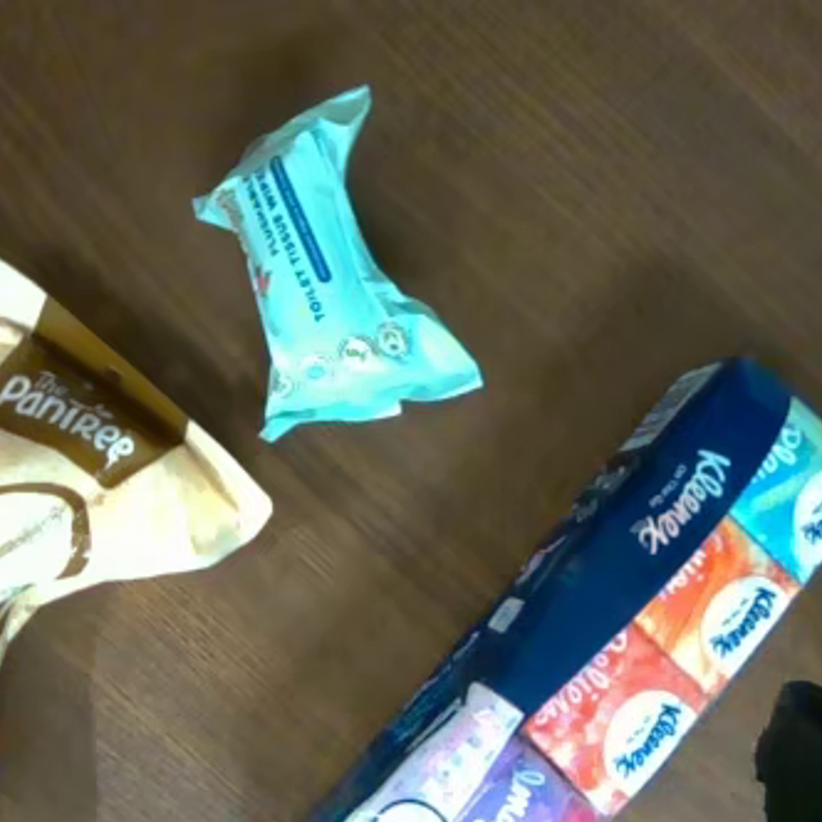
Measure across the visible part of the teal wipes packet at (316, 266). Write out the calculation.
Physical size ≈ 11.2 cm
Edges: (265, 137), (377, 420)
Apparent size = sqrt((377 - 265)^2 + (420 - 137)^2) = 304 px
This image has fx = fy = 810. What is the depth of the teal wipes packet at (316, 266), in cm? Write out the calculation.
Depth = focal length * physical size / apparent size = 810 * 11.2 / 304 = 29.8 cm
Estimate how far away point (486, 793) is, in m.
0.26
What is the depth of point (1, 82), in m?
0.32
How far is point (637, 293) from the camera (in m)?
0.35
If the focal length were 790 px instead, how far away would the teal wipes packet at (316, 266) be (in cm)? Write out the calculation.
Depth = focal length * physical size / apparent size = 790 * 11.2 / 304 = 29.1 cm
